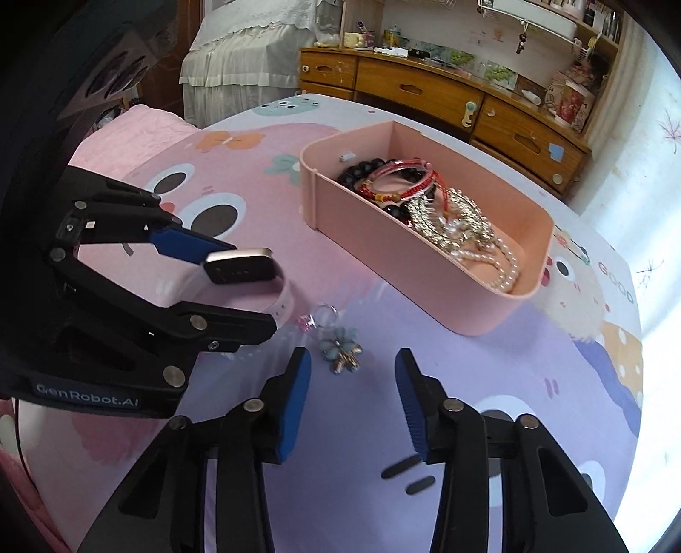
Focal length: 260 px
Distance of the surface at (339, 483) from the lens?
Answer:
10.0 cm
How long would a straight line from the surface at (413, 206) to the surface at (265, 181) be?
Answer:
13.8 cm
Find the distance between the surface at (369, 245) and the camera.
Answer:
15.6 cm
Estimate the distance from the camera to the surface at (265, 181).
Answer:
22.1 cm
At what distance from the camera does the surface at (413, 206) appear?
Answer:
18.3 cm
